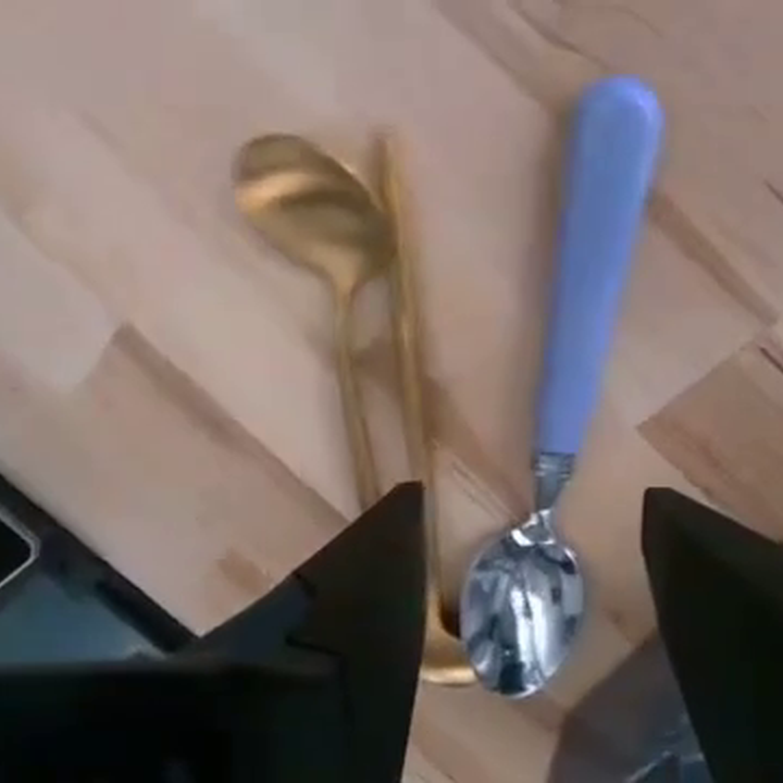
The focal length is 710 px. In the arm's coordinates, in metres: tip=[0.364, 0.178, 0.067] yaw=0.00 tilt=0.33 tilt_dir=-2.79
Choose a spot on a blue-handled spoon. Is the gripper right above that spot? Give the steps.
Blue-handled spoon: at (588, 262)
Going straight down, the gripper lands at: (625, 337)
Offset right in the picture ~ -0.010 m
Offset up in the picture ~ 0.019 m
Picture right, in the arm's axes = (cos(yaw), sin(yaw)) = (cos(0.00), sin(0.00)) = (1.000, 0.000)
Picture up, in the arm's axes = (-sin(yaw), cos(yaw)) = (0.000, 1.000)
Move = offset right * picture right + offset up * picture up = -0.010 * (1.000, 0.000) + 0.019 * (0.000, 1.000) = (-0.010, 0.019) m
Goal = tip + move = (0.364, 0.178) + (-0.010, 0.019) = (0.354, 0.197) m
Length of the move = sqrt((-0.010)**2 + 0.019**2) = 0.021 m
Lined up (within 0.02 m)? 0.021 >= 0.02, so no
